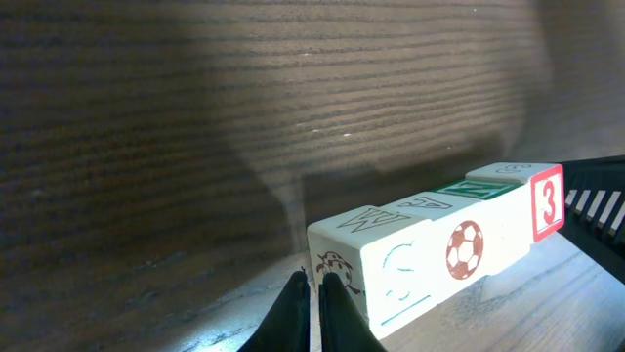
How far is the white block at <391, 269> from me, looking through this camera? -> 87 millimetres
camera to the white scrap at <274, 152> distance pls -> no white scrap visible
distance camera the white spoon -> white spoon not visible
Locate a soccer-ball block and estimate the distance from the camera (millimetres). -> <468, 243>, 102 millimetres
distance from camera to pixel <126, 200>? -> 84 millimetres
